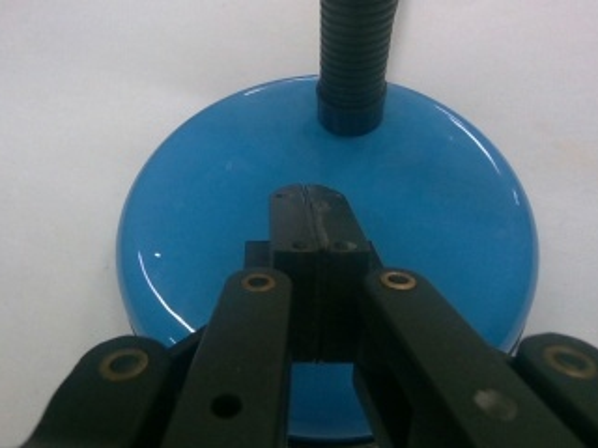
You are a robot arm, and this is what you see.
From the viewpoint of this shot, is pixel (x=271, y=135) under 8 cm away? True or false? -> False
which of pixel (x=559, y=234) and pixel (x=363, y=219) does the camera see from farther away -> pixel (x=559, y=234)
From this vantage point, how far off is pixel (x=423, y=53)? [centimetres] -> 21.5
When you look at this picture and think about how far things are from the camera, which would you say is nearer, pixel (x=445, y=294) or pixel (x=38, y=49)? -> pixel (x=445, y=294)
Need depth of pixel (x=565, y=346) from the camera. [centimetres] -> 6.1
